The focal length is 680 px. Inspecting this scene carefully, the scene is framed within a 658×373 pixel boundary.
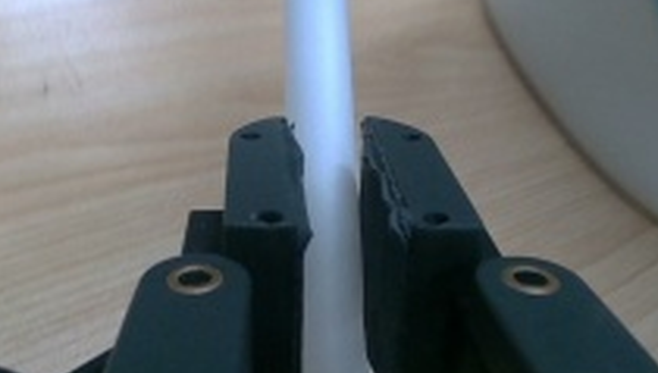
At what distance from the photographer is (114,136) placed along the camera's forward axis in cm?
21.0

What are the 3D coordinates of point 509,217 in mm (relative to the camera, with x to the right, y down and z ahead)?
(58, 10, 225)

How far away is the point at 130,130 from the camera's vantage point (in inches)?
8.38

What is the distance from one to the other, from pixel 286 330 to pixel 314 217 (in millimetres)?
24

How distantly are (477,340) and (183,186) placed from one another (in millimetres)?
142

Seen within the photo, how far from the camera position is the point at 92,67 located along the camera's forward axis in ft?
0.742

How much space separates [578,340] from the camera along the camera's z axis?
6.9 centimetres

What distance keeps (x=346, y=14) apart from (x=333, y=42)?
0.44 inches

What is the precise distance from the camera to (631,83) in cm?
22.3

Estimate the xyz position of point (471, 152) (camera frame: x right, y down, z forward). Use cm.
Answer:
(4.9, -1.2, 24.2)

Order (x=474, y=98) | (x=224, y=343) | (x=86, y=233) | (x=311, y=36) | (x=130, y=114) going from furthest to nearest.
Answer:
(x=474, y=98) > (x=130, y=114) > (x=86, y=233) > (x=311, y=36) > (x=224, y=343)

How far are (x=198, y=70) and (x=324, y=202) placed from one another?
14.4 cm

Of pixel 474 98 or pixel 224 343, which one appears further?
pixel 474 98

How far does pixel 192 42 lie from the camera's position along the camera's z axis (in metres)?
0.246

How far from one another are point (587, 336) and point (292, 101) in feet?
0.229

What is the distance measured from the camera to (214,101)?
22.9 cm

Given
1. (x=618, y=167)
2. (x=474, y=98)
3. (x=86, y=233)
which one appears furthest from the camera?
(x=474, y=98)

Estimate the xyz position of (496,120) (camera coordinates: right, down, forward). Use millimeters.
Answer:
(61, -24, 255)

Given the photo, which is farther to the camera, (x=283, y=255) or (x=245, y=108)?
(x=245, y=108)

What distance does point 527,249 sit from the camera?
21.9cm

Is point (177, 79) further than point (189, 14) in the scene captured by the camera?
No

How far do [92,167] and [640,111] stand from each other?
173mm

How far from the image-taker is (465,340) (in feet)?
0.279
